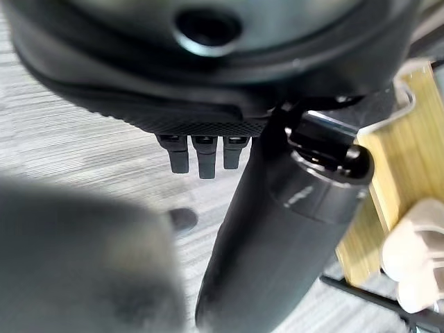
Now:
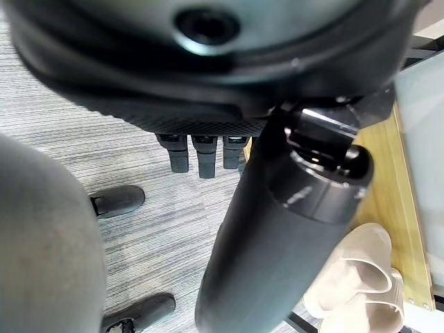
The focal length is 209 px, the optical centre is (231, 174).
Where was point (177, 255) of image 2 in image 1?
hidden
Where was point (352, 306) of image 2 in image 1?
[423, 270]
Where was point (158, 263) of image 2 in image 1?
hidden
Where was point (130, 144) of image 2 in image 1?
hidden
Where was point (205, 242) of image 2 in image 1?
hidden
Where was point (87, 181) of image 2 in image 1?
[171, 182]
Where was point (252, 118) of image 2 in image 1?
on the gripper
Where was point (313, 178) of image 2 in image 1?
on the gripper
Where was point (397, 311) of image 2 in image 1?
out of view
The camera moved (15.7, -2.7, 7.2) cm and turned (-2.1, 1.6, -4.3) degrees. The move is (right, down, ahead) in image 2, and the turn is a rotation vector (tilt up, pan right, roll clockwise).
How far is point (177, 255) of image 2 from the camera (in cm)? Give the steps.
In image 1: hidden, so can't triangulate
Estimated depth ≈ 57.6 cm
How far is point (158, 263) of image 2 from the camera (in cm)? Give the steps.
In image 1: hidden, so can't triangulate
Estimated depth ≈ 55.6 cm
